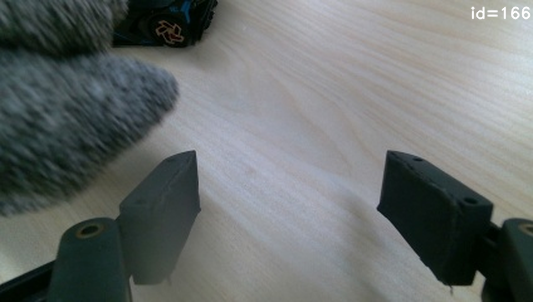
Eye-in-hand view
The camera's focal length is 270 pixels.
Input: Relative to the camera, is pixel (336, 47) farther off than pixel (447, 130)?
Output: yes
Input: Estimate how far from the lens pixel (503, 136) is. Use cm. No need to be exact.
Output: roughly 13 centimeters
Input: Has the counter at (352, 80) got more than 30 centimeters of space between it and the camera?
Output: no
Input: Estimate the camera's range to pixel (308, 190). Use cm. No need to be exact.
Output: roughly 13 centimeters
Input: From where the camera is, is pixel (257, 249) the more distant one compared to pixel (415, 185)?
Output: yes
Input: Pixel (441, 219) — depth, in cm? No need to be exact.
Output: roughly 6 centimeters
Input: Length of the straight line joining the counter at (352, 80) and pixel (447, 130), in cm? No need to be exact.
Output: roughly 5 centimeters
